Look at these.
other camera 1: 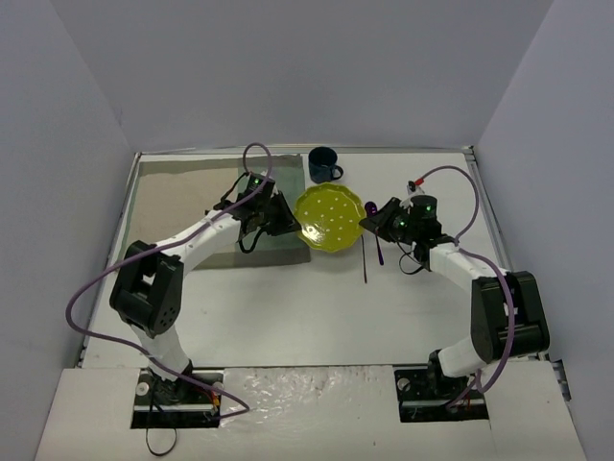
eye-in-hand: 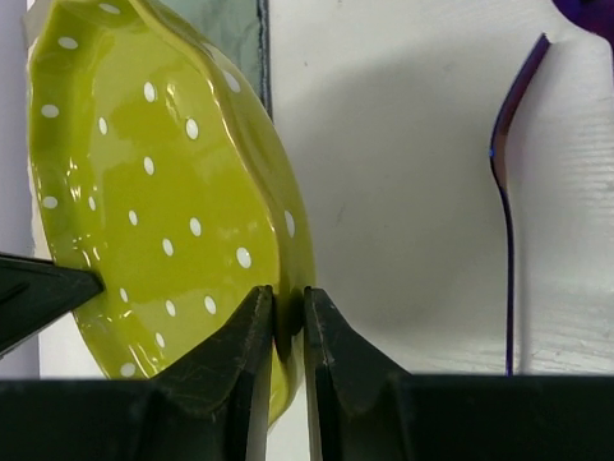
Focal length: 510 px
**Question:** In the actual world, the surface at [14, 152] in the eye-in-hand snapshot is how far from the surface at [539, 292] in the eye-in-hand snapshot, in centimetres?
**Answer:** 77.4 cm.

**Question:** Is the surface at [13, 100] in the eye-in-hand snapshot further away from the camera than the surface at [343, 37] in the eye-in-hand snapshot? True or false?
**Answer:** True.

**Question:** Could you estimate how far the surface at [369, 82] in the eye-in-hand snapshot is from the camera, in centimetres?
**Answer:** 26.7 cm.

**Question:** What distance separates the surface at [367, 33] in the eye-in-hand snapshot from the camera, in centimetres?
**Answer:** 26.7 cm.

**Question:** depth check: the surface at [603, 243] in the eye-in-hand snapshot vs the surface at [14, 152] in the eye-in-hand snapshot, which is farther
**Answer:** The surface at [14, 152] in the eye-in-hand snapshot.

